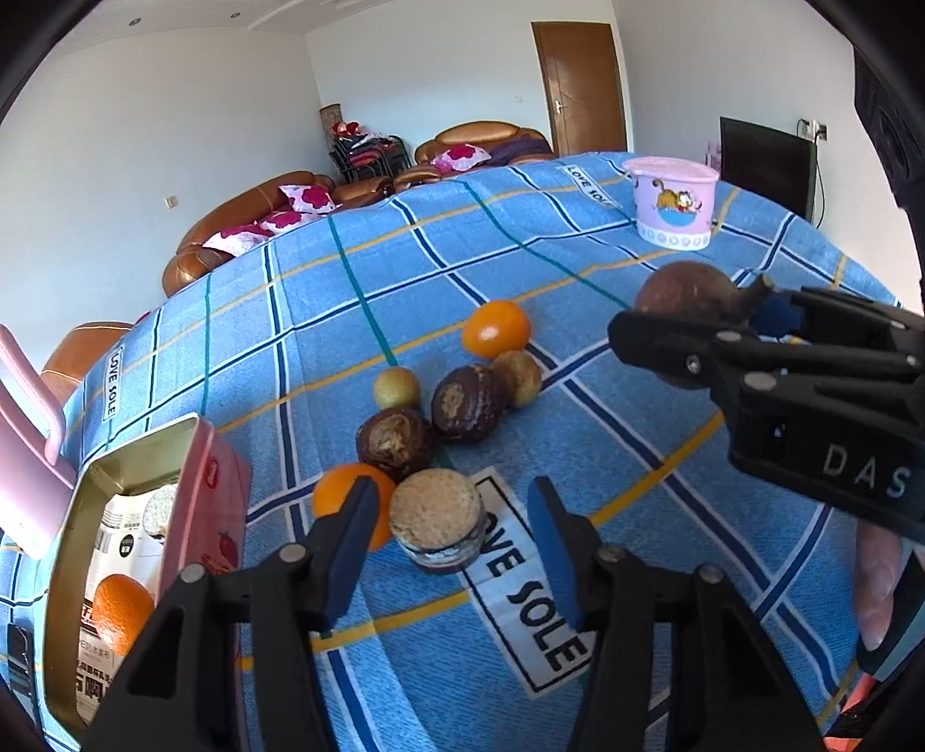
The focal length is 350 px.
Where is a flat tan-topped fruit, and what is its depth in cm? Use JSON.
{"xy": [435, 527], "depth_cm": 11.0}
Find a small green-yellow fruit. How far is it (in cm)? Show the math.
Pixel: (396, 389)
Opposite edges: (373, 389), (420, 386)
Apparent size = sqrt((420 - 373)^2 + (389 - 386)^2) = 47 px
Real size: about 2.5 cm
Depth = focal length * real size / apparent size = 350 * 2.5 / 47 = 18.6 cm
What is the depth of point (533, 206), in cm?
33.8
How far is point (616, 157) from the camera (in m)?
0.387
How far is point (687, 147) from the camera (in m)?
2.038
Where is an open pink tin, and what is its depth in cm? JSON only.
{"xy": [191, 509], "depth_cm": 12.0}
